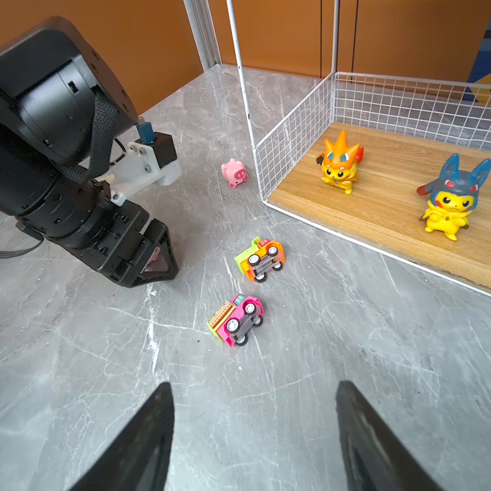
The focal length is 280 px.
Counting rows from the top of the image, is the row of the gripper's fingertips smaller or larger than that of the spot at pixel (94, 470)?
smaller
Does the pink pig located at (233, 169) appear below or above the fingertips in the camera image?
above
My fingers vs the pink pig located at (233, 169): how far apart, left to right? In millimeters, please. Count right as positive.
-26
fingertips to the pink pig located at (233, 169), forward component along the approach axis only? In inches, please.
13.0
